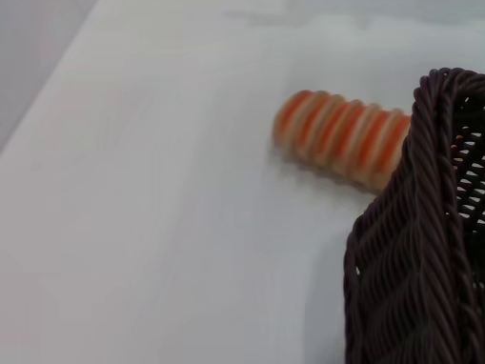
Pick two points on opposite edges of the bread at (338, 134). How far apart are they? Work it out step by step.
Real size ~ 6.2 cm
Edges: (324, 170), (352, 100)
Size in the image = sqrt((352 - 324)**2 + (170 - 100)**2) = 75 px
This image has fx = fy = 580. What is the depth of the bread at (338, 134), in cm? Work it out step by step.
Distance = focal length * real size / size in the image = 580 * 6.2 / 75 = 47.9 cm
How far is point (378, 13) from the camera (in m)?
0.612
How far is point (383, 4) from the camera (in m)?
0.622
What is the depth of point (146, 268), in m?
0.441
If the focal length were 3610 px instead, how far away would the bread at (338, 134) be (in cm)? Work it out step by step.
Distance = focal length * real size / size in the image = 3610 * 6.2 / 75 = 298.4 cm
